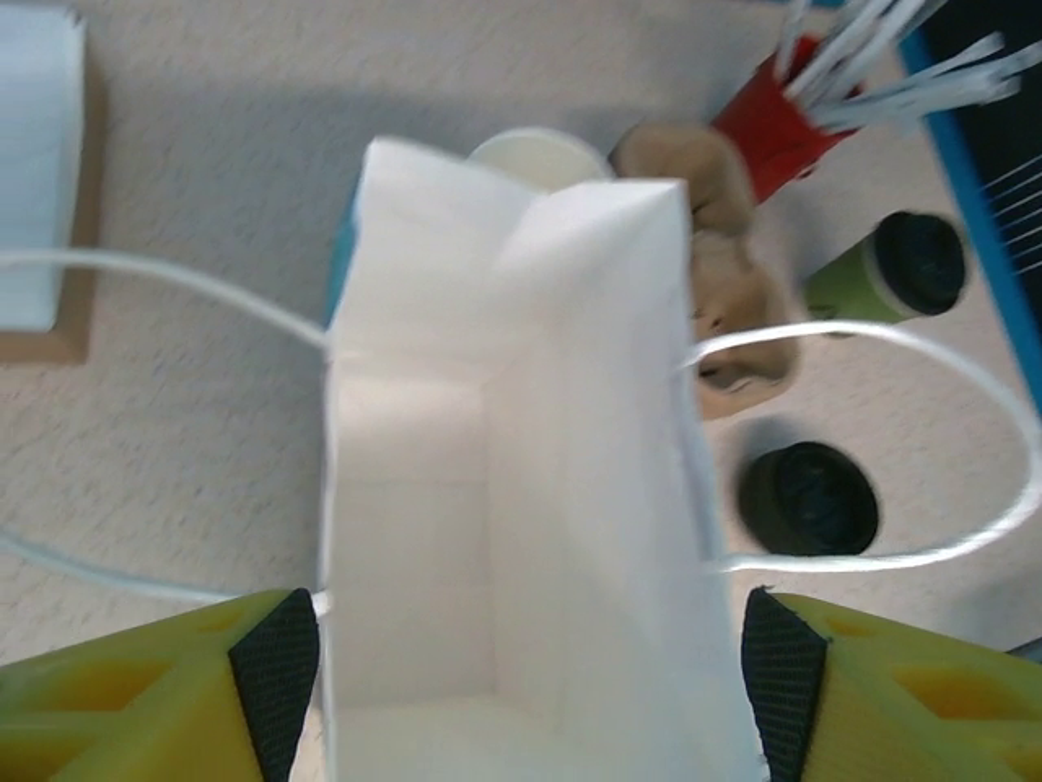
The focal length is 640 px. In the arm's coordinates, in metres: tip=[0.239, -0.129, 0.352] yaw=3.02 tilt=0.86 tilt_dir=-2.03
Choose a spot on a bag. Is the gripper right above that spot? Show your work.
Bag: pixel (595, 619)
Spot straight below the gripper: (335, 604)
Error right in the picture ≈ 0.099 m
Error up in the picture ≈ -0.004 m
Picture right, in the arm's axes = (cos(yaw), sin(yaw)) = (cos(3.02), sin(3.02)) = (-0.993, 0.121)
Picture up, in the arm's axes = (-sin(yaw), cos(yaw)) = (-0.121, -0.993)
Move = error right × picture right + error up × picture up = 0.099 × (-0.993, 0.121) + (-0.004) × (-0.121, -0.993) = (-0.098, 0.016) m
New position = tip + move = (0.239, -0.129) + (-0.098, 0.016) = (0.141, -0.113) m
Length of the move = √((-0.098)² + 0.016²) = 0.099 m
Lined up (within 0.02 m)? 0.099 ≥ 0.02, so no
